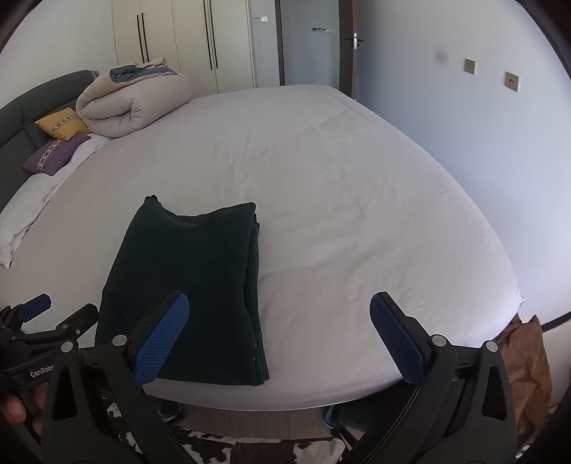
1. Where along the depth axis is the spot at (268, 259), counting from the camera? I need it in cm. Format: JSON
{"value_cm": 35.2}
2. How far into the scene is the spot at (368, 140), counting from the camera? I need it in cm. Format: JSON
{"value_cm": 61.6}
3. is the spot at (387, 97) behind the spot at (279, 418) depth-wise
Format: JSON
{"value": true}
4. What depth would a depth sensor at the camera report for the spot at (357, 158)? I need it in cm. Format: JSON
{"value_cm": 54.2}
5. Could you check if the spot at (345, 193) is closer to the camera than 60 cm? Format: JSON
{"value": true}
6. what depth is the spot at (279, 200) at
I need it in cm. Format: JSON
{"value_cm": 44.2}
